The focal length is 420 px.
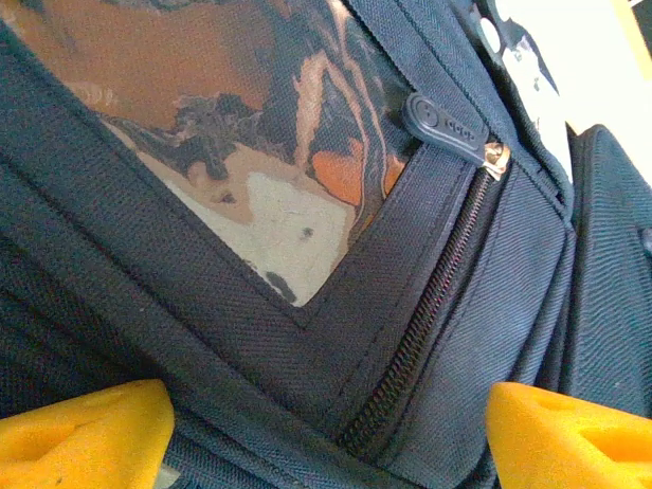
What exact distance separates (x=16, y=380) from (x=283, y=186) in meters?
0.073

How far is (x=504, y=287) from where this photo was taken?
0.151 m

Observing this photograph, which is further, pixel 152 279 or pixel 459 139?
pixel 459 139

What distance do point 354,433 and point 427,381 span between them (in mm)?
29

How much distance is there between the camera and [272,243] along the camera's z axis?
0.361 feet

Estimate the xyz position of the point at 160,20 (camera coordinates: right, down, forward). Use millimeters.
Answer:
(-41, -56, 103)

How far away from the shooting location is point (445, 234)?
145 mm

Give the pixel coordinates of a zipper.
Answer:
(428, 311)

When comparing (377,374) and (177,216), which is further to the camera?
(377,374)

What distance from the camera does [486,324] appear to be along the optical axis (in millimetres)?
142

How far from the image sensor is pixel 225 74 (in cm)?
11.1

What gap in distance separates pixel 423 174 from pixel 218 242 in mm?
80

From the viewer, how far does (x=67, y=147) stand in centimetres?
8.3

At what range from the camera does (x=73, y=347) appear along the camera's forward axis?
0.081 meters

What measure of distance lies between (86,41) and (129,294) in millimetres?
58

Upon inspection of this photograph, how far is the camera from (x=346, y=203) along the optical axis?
0.418 feet

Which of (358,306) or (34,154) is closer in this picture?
(34,154)

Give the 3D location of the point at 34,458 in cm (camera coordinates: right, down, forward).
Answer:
(-4.5, 3.3, 6.3)
